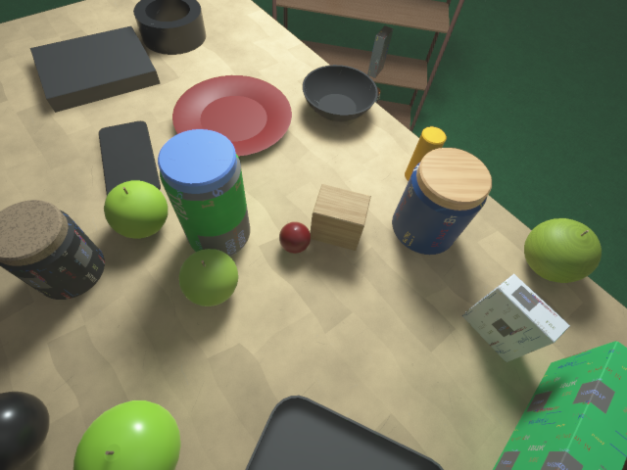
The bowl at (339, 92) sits 62.8 cm from the camera.
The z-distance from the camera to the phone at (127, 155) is 52.3 cm.
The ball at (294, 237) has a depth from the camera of 43.9 cm.
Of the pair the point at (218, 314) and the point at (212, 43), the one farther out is the point at (212, 43).
